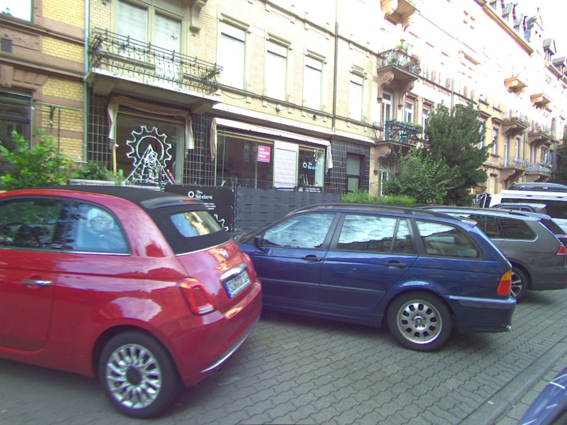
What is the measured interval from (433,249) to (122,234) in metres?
3.04

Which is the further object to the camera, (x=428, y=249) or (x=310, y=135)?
(x=310, y=135)

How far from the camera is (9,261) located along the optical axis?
8.47 ft

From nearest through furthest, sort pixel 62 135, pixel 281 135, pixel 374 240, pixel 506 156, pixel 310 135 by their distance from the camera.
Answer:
pixel 374 240 < pixel 62 135 < pixel 281 135 < pixel 310 135 < pixel 506 156

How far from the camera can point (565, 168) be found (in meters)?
41.7

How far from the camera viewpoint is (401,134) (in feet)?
64.1

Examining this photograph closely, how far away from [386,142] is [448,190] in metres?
3.74

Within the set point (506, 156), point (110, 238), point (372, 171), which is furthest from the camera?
point (506, 156)

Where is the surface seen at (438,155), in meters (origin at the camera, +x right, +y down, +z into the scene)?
(7.34, -2.62, 16.72)

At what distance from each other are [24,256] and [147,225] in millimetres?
953

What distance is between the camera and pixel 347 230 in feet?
15.9

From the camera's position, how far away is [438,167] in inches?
657

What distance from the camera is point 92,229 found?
264cm

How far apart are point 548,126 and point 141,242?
4141 centimetres

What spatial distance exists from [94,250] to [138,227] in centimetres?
34

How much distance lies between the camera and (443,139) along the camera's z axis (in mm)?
16956

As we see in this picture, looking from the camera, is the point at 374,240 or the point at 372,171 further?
the point at 372,171

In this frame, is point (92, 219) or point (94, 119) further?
point (94, 119)

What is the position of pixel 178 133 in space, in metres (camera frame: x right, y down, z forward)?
(-3.58, -2.59, 11.94)

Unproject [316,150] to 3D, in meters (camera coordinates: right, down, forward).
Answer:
(1.51, -2.70, 15.89)

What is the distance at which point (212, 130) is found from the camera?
12159 millimetres

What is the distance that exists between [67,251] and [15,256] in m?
0.39

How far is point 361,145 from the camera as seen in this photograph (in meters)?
17.5
